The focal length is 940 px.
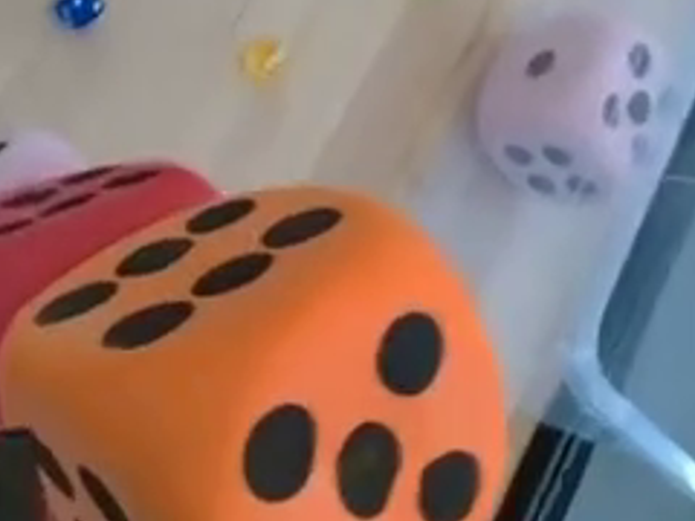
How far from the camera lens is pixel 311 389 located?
0.16m

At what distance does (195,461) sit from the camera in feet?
0.49

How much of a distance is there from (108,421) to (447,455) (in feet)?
0.22

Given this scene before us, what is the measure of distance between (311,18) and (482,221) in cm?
15.8

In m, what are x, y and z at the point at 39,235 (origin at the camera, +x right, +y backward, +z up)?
(-0.076, -0.229, 0.006)

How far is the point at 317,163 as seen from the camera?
45.9 cm

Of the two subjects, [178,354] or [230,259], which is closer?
[178,354]

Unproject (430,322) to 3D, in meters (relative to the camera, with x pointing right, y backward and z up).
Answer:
(0.015, -0.178, -0.012)

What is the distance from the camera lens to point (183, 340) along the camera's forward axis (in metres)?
0.16

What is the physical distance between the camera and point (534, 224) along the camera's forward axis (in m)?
0.56

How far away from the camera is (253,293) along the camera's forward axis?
16.8 cm

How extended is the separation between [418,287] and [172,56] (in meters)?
0.26

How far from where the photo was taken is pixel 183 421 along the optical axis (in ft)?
0.49

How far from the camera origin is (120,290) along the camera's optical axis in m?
0.19

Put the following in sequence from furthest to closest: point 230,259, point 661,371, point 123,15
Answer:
1. point 661,371
2. point 123,15
3. point 230,259

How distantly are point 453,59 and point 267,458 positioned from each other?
0.39 metres

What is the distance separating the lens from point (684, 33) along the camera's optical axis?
42.9 cm

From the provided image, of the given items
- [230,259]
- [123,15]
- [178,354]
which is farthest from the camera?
[123,15]

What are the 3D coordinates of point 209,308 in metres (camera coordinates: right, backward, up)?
(-0.025, -0.169, -0.009)

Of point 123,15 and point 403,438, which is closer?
point 403,438

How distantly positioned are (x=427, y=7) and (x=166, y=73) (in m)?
0.16

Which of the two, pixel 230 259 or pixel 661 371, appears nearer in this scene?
pixel 230 259
